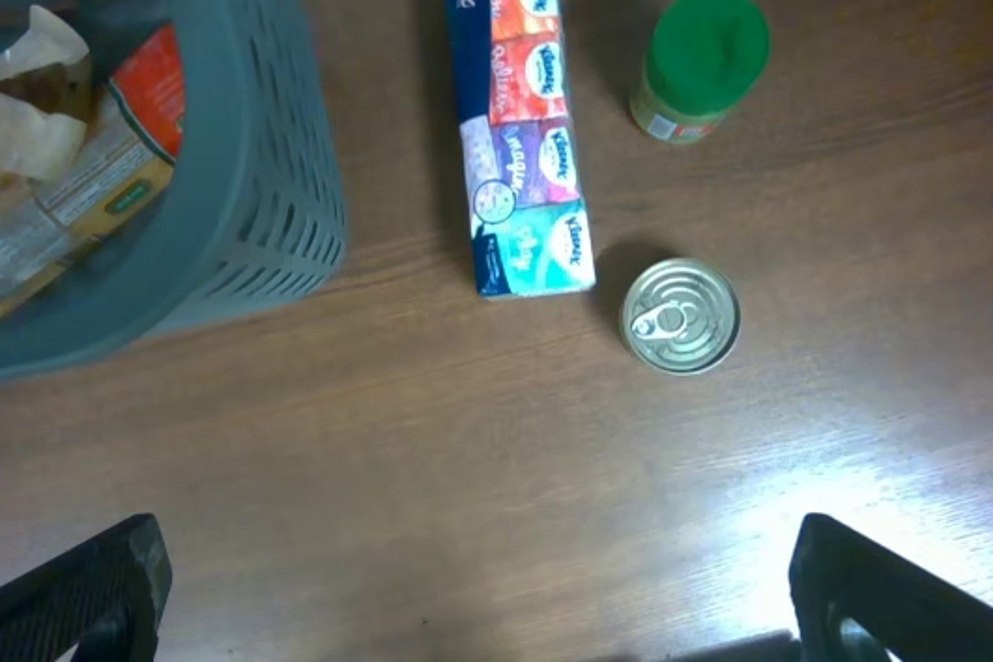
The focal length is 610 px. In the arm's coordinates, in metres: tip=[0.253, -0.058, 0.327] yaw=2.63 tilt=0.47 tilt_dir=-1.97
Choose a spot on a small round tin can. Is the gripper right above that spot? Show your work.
Small round tin can: pixel (676, 315)
Going straight down, the gripper lands at: (512, 391)
Offset right in the image ~ 0.107 m
Offset up in the image ~ 0.052 m
Image right, in the arm's axes = (cos(yaw), sin(yaw)) = (cos(2.63), sin(2.63)) = (-0.872, 0.490)
Image up, in the arm's axes = (-sin(yaw), cos(yaw)) = (-0.490, -0.872)
Move = offset right * image right + offset up * image up = 0.107 * (-0.872, 0.490) + 0.052 * (-0.490, -0.872) = (-0.119, 0.007) m
Goal = tip + move = (0.253, -0.058) + (-0.119, 0.007) = (0.134, -0.051) m
Length of the move = sqrt((-0.119)**2 + 0.007**2) = 0.119 m
Lined up (within 0.02 m)? 0.119 >= 0.02, so no
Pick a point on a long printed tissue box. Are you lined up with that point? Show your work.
Long printed tissue box: pixel (524, 139)
Going straight down, the gripper lands at: (512, 391)
Offset right in the image ~ 0.008 m
Offset up in the image ~ 0.161 m
Image right, in the arm's axes = (cos(yaw), sin(yaw)) = (cos(2.63), sin(2.63)) = (-0.872, 0.490)
Image up, in the arm's axes = (-sin(yaw), cos(yaw)) = (-0.490, -0.872)
Move = offset right * image right + offset up * image up = 0.008 * (-0.872, 0.490) + 0.161 * (-0.490, -0.872) = (-0.086, -0.136) m
Goal = tip + move = (0.253, -0.058) + (-0.086, -0.136) = (0.167, -0.194) m
Length of the move = sqrt((-0.086)**2 + (-0.136)**2) = 0.161 m
Lined up (within 0.02 m)? 0.161 >= 0.02, so no
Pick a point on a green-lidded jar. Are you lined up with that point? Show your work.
Green-lidded jar: pixel (704, 66)
Going straight down, the gripper lands at: (512, 391)
Offset right in the image ~ 0.112 m
Offset up in the image ~ 0.193 m
Image right, in the arm's axes = (cos(yaw), sin(yaw)) = (cos(2.63), sin(2.63)) = (-0.872, 0.490)
Image up, in the arm's axes = (-sin(yaw), cos(yaw)) = (-0.490, -0.872)
Move = offset right * image right + offset up * image up = 0.112 * (-0.872, 0.490) + 0.193 * (-0.490, -0.872) = (-0.192, -0.113) m
Goal = tip + move = (0.253, -0.058) + (-0.192, -0.113) = (0.061, -0.171) m
Length of the move = sqrt((-0.192)**2 + (-0.113)**2) = 0.223 m
Lined up (within 0.02 m)? 0.223 >= 0.02, so no
